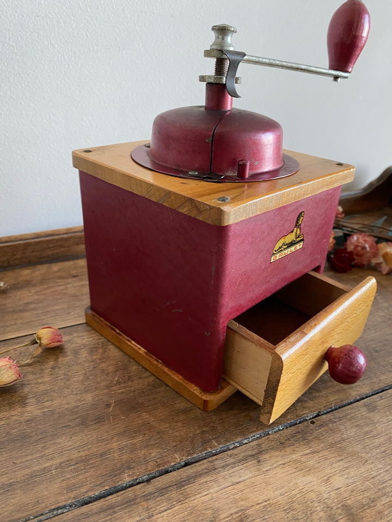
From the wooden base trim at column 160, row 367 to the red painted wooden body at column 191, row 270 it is 0.082 meters.
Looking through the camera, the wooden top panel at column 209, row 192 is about 0.341 meters away.
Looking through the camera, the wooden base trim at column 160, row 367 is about 0.396 meters away.
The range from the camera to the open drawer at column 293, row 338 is 0.347 meters.
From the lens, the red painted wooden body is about 0.353 meters away.
